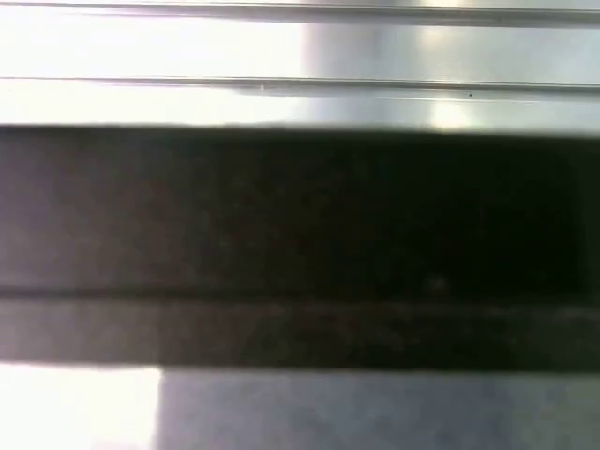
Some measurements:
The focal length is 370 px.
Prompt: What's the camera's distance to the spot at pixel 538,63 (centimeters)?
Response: 19.4cm

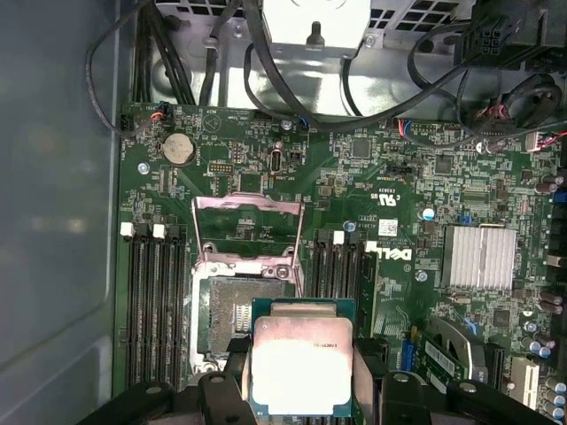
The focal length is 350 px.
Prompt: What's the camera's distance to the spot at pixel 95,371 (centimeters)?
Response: 22.9cm

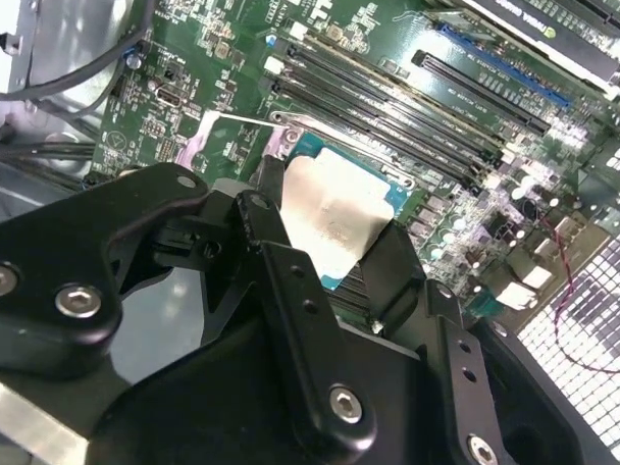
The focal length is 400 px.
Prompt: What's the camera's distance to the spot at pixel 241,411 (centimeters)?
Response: 6.2cm

